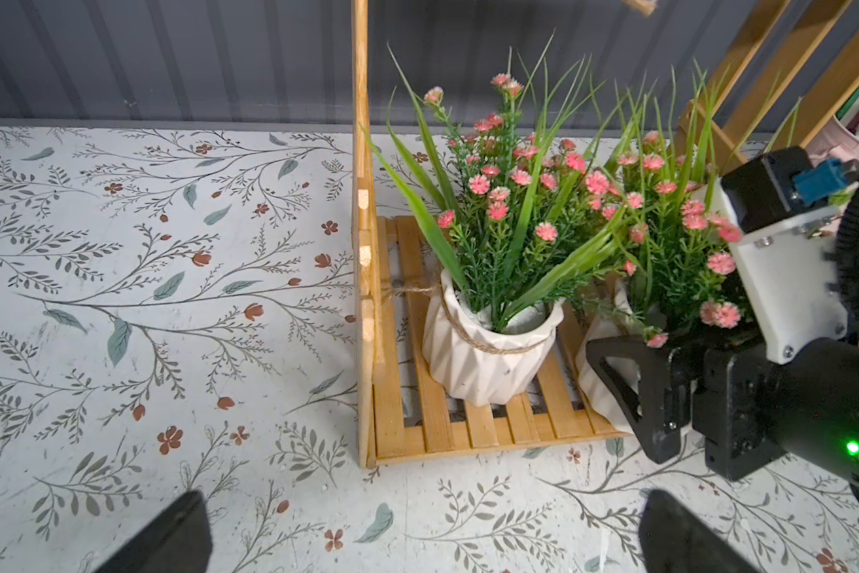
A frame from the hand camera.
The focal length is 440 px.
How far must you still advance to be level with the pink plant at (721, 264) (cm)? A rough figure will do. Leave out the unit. 13
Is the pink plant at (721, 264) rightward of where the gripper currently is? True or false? true
